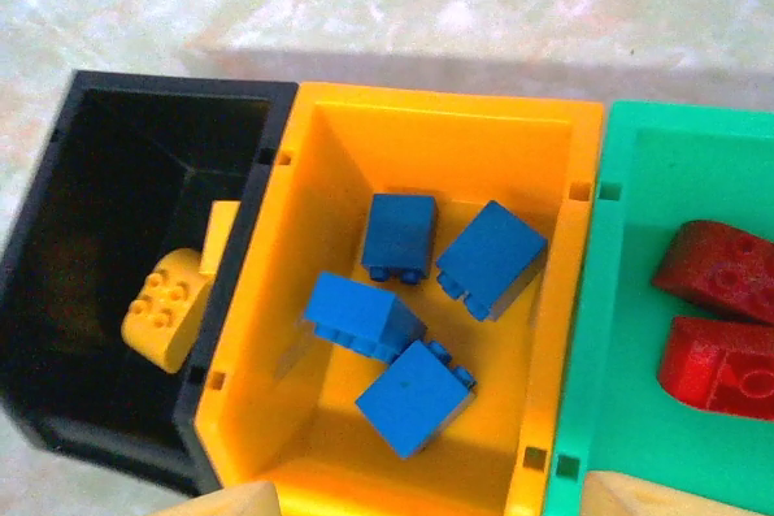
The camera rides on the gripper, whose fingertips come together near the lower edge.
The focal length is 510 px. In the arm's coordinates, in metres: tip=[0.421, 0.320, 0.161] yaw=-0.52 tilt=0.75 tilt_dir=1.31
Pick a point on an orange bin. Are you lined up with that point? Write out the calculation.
Orange bin: at (451, 512)
Spot straight below the gripper: (501, 469)
Gap right in the image: about -0.019 m
Gap up in the image: about -0.015 m
Image right, in the arm's axes = (cos(yaw), sin(yaw)) = (cos(-0.52), sin(-0.52)) = (0.868, -0.497)
Image up, in the arm's axes = (-sin(yaw), cos(yaw)) = (0.497, 0.868)
Move = gap right * image right + gap up * image up = -0.019 * (0.868, -0.497) + (-0.015) * (0.497, 0.868) = (-0.024, -0.004) m
Goal = tip + move = (0.421, 0.320) + (-0.024, -0.004) = (0.397, 0.316) m
Distance to move = sqrt((-0.024)^2 + (-0.004)^2) = 0.024 m
Lined up (within 0.02 m)? 0.024 >= 0.02, so no
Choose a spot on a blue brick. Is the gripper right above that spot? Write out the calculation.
Blue brick: at (491, 261)
Spot straight below the gripper: (501, 469)
Gap right in the image: about 0.004 m
Gap up in the image: about 0.085 m
Image right, in the arm's axes = (cos(yaw), sin(yaw)) = (cos(-0.52), sin(-0.52)) = (0.868, -0.497)
Image up, in the arm's axes = (-sin(yaw), cos(yaw)) = (0.497, 0.868)
Move = gap right * image right + gap up * image up = 0.004 * (0.868, -0.497) + 0.085 * (0.497, 0.868) = (0.046, 0.072) m
Goal = tip + move = (0.421, 0.320) + (0.046, 0.072) = (0.467, 0.392) m
Distance to move = sqrt(0.046^2 + 0.072^2) = 0.085 m
Lined up (within 0.02 m)? 0.085 >= 0.02, so no
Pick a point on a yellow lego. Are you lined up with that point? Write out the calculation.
Yellow lego: at (160, 328)
Spot straight below the gripper: (501, 469)
Gap right in the image: about -0.166 m
Gap up in the image: about 0.071 m
Image right, in the arm's axes = (cos(yaw), sin(yaw)) = (cos(-0.52), sin(-0.52)) = (0.868, -0.497)
Image up, in the arm's axes = (-sin(yaw), cos(yaw)) = (0.497, 0.868)
Move = gap right * image right + gap up * image up = -0.166 * (0.868, -0.497) + 0.071 * (0.497, 0.868) = (-0.109, 0.144) m
Goal = tip + move = (0.421, 0.320) + (-0.109, 0.144) = (0.312, 0.464) m
Distance to move = sqrt((-0.109)^2 + 0.144^2) = 0.181 m
Lined up (within 0.02 m)? 0.181 >= 0.02, so no
